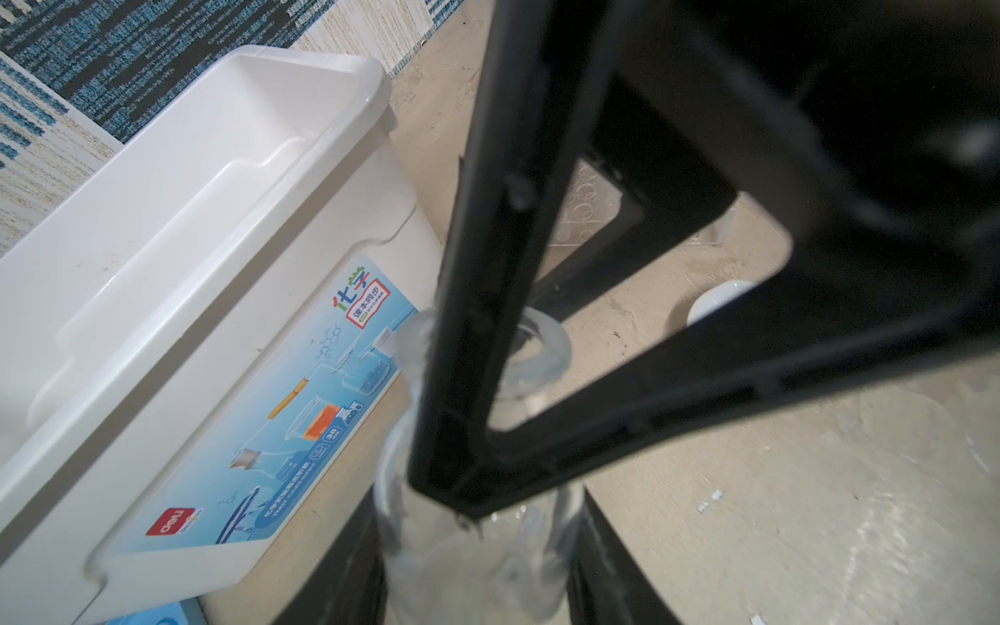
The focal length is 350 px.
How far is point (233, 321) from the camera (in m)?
0.159
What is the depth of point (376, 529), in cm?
7.1
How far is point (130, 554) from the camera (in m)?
0.175
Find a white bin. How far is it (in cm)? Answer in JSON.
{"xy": [210, 291], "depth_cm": 13.9}
